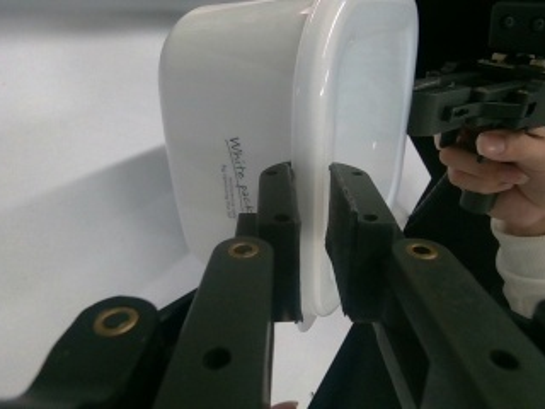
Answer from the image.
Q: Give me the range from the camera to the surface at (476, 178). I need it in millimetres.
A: 263 millimetres
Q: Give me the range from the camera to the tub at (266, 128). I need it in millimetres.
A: 134 millimetres
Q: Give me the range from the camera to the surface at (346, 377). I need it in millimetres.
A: 282 millimetres
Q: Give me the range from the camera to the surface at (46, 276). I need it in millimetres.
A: 147 millimetres
